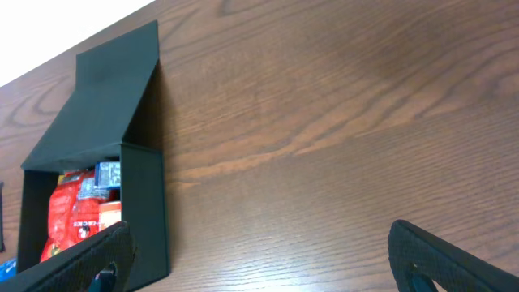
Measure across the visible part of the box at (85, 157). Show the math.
True size ~ 21.0 cm
Edge pixels: (24, 161), (160, 154)
Size in the image = sqrt((160 - 24)**2 + (161 - 154)**2) = 136 px
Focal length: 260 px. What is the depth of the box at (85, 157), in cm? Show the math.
Distance from the camera = focal length * true size / size in the image = 260 * 21.0 / 136 = 40.1 cm
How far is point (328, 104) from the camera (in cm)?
33.3
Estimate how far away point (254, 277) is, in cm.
32.6
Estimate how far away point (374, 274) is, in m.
0.28
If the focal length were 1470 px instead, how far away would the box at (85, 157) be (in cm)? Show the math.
Distance from the camera = focal length * true size / size in the image = 1470 * 21.0 / 136 = 227.0 cm
